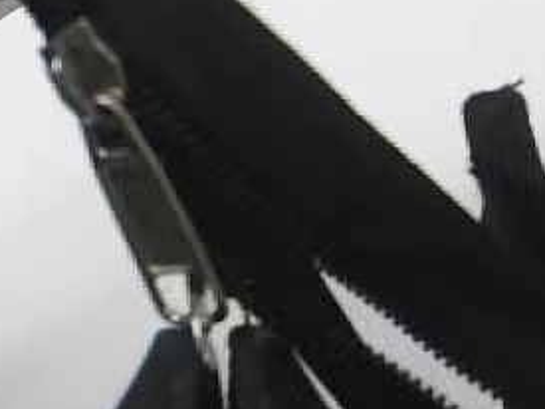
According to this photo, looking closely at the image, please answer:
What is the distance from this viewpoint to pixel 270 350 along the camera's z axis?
11.0 centimetres

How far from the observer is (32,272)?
42.7 cm

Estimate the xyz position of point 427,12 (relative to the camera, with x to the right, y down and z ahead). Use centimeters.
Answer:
(7.1, -8.8, 45.0)

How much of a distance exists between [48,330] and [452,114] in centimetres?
18.9

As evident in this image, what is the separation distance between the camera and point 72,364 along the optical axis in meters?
0.384

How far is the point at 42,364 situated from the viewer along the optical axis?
1.279 feet

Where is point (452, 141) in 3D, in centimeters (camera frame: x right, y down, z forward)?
(7.2, -2.5, 39.1)

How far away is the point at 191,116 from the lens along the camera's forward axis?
4.17 inches

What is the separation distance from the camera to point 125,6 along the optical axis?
10.2 centimetres

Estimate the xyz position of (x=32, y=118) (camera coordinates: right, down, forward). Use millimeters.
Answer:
(-126, -45, 504)

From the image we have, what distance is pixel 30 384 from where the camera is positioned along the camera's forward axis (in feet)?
1.263

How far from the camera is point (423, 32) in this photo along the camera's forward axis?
44.1cm

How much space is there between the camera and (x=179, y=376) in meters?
0.102
